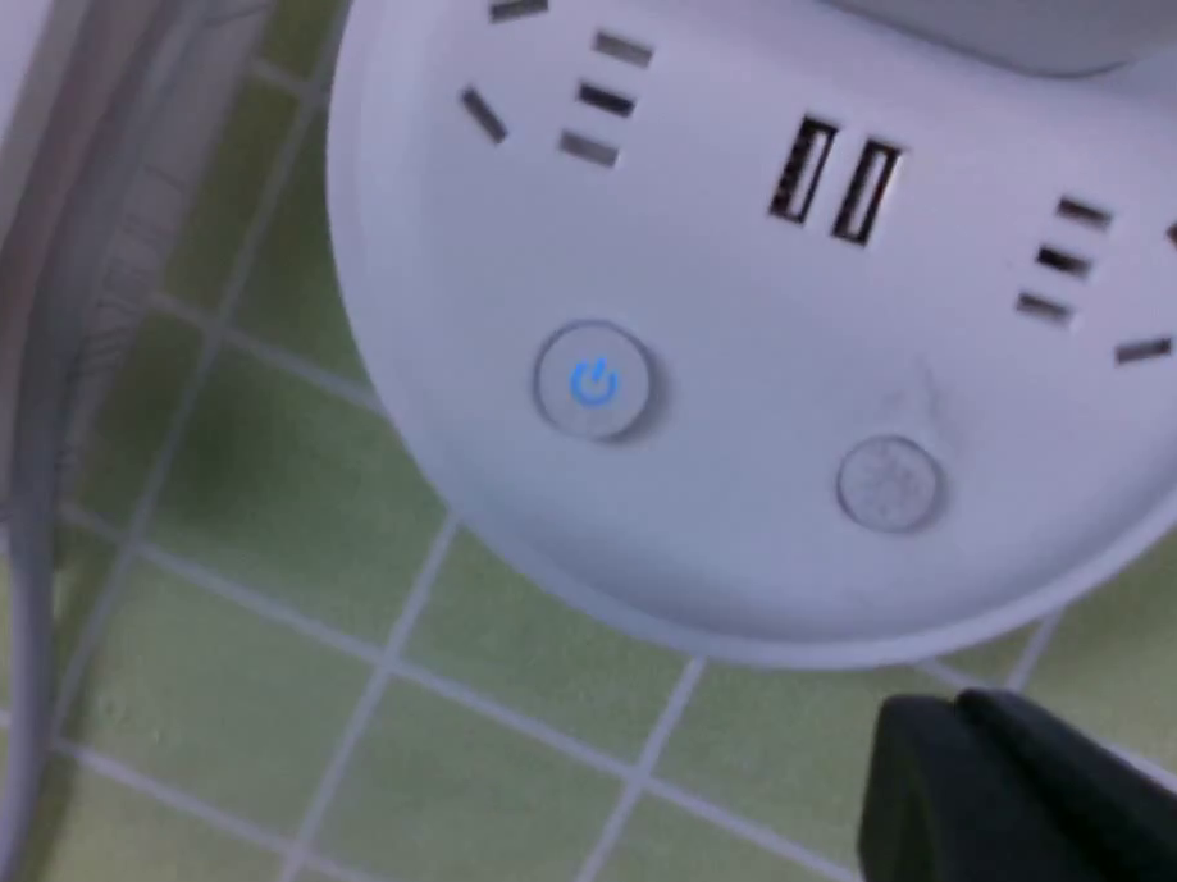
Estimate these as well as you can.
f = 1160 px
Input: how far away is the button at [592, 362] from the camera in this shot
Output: 15.3 centimeters.
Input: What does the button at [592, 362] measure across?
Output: 1.5 centimeters.
